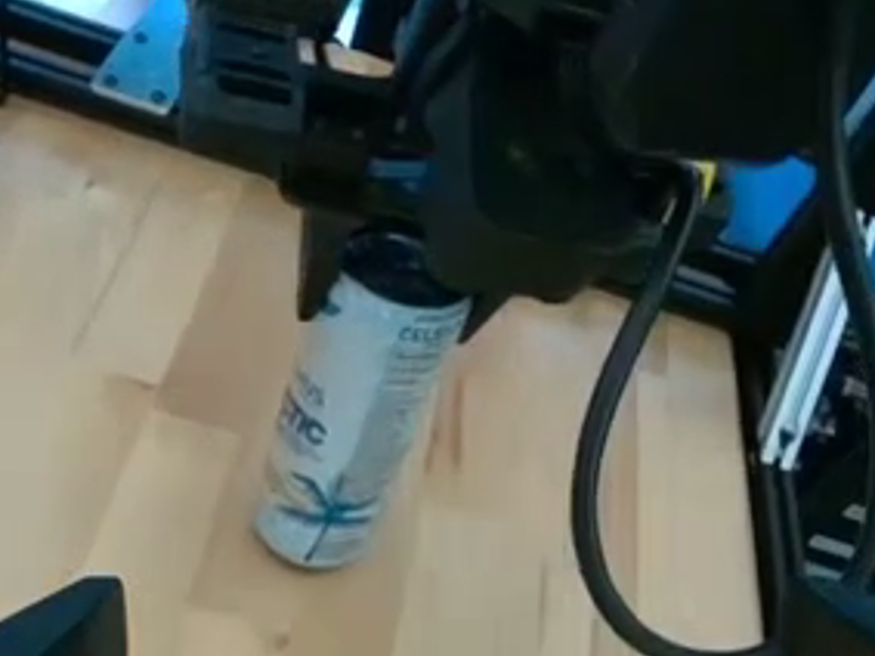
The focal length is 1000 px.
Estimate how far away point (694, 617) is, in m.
0.506
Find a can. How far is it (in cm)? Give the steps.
Position in the image: (357, 422)
Opposite edges: (292, 374), (419, 429)
Size in the image = √((419 − 292)² + (429 − 374)²) = 138 px
Real size ≈ 5.4 cm
Depth = focal length × real size / size in the image = 1000 × 5.4 / 138 = 39.1 cm
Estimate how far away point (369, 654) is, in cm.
44.3
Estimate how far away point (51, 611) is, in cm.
9.6
